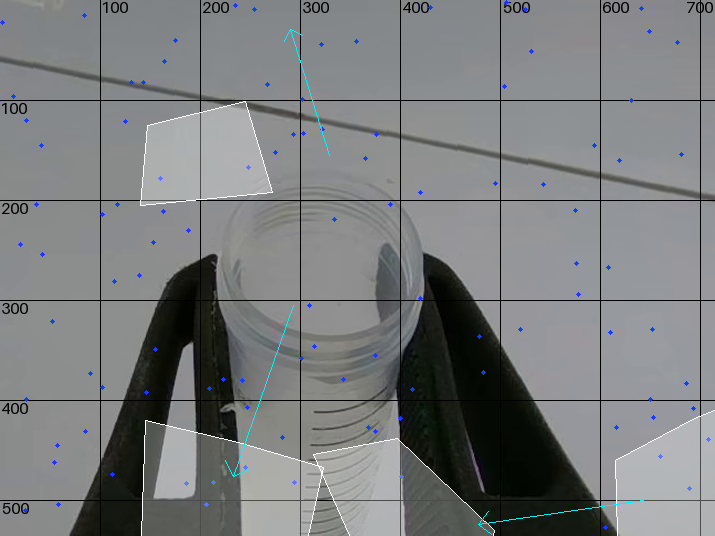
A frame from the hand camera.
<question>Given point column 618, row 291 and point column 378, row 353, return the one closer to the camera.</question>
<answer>Point column 378, row 353</answer>
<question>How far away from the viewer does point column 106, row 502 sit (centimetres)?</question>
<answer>9.8 centimetres</answer>
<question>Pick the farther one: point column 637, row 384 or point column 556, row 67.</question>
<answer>Point column 556, row 67</answer>
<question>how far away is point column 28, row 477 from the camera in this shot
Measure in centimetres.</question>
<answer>30.7 centimetres</answer>
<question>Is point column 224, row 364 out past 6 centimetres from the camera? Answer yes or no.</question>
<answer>Yes</answer>
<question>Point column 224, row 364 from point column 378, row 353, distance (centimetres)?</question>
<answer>2.9 centimetres</answer>
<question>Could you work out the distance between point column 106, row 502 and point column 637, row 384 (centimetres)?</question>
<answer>35.8 centimetres</answer>
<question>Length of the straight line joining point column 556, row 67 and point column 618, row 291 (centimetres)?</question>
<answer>14.9 centimetres</answer>
